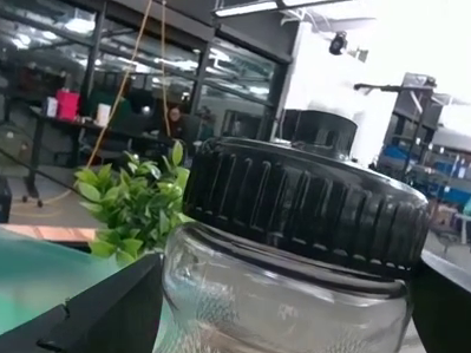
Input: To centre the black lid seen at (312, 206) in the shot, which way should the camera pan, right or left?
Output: right
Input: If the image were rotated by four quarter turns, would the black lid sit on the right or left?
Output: right
